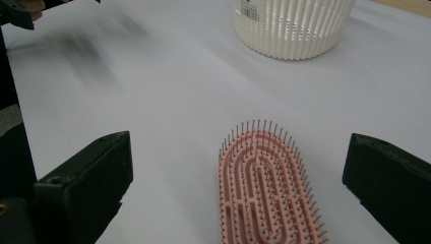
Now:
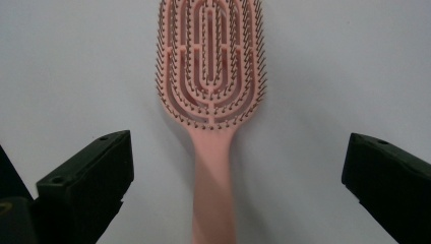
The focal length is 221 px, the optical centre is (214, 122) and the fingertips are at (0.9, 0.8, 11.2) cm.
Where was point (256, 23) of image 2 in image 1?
[300, 173]
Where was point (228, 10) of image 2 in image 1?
[274, 166]
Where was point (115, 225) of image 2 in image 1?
out of view
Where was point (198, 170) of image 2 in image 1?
out of view
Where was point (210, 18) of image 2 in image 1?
[260, 174]
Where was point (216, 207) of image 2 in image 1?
out of view
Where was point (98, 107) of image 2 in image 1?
out of view
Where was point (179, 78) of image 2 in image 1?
[239, 231]
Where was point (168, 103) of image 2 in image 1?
out of view
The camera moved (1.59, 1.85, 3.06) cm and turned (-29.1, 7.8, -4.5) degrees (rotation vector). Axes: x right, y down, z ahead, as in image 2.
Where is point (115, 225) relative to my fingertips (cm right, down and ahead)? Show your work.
In image 1: out of view, so can't triangulate
Estimated depth ≈ 14.0 cm
Right of the camera = (x - centre x) * depth / focal length = (115 - 214) * 14.0 / 221 = -6.3 cm
Down from the camera = (y - centre y) * depth / focal length = (225 - 122) * 14.0 / 221 = 6.5 cm
From the fingertips = (right, down, depth) - fingertips = (-6.3, 6.5, 14.0) - (0.9, 0.8, 11.2) = (-7.2, 5.7, 2.8) cm
Is that point where the fingertips would close? no
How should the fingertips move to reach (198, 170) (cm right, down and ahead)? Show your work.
In image 1: out of view, so can't triangulate
Estimated depth ≈ 12.9 cm
Right of the camera = (x - centre x) * depth / focal length = (198 - 214) * 12.9 / 221 = -0.9 cm
Down from the camera = (y - centre y) * depth / focal length = (170 - 122) * 12.9 / 221 = 2.8 cm
From the fingertips = (right, down, depth) - fingertips = (-0.9, 2.8, 12.9) - (0.9, 0.8, 11.2) = (-1.8, 2.0, 1.7) cm
Is that point where the fingertips would close? no
